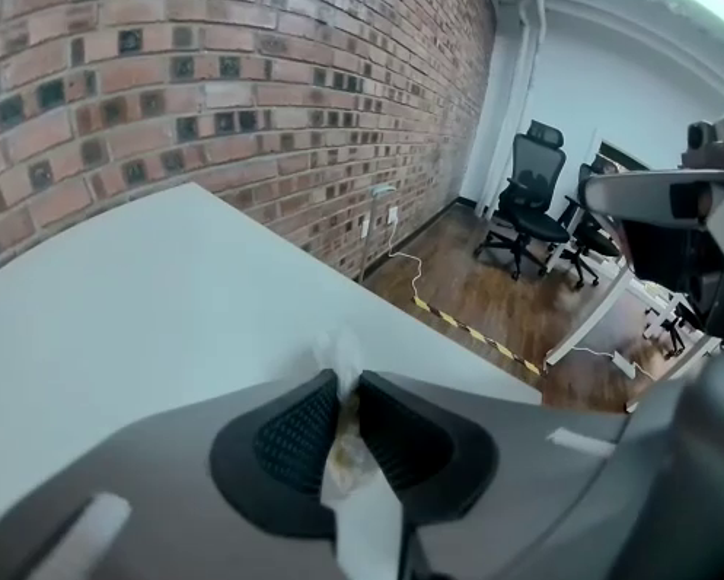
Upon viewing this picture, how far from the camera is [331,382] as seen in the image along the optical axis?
10.1 centimetres

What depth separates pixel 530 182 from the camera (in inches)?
57.47

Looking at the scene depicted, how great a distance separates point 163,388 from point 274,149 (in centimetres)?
55.7

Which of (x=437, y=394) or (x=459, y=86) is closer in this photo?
(x=437, y=394)

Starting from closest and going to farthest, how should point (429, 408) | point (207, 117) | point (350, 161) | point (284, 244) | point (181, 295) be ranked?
1. point (429, 408)
2. point (181, 295)
3. point (284, 244)
4. point (207, 117)
5. point (350, 161)

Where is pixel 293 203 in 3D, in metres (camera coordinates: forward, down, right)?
(0.609, -0.262, -0.207)

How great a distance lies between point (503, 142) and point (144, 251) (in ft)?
9.37

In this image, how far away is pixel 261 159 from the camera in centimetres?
44.6

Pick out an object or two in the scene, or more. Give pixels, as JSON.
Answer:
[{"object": "tabletop", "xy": [98, 315]}, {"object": "tissue", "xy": [343, 354]}, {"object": "brick wall", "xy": [169, 66]}]

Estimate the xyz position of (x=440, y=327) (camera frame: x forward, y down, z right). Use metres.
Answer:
(1.155, 0.204, 0.421)

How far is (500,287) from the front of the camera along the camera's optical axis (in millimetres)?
1478

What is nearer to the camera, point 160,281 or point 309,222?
point 160,281

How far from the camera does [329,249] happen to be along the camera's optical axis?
2.933 ft

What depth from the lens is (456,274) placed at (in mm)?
1512

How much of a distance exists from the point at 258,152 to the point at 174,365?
0.51 m

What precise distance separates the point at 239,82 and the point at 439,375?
58.9 centimetres

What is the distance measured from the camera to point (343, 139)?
62.0 centimetres

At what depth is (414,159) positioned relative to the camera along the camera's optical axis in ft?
3.67
